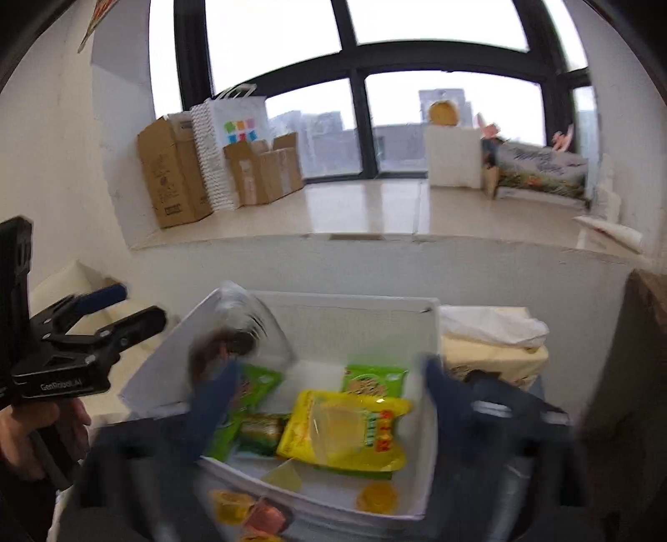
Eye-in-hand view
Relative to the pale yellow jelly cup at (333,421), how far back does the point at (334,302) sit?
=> Approximately 5.0 cm.
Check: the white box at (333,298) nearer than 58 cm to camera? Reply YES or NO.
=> YES.
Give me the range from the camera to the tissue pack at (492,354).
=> The depth is 21.9 cm.
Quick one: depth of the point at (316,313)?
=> 30.3 cm, roughly.
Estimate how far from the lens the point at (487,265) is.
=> The camera is 34.7 cm from the point at (487,265).
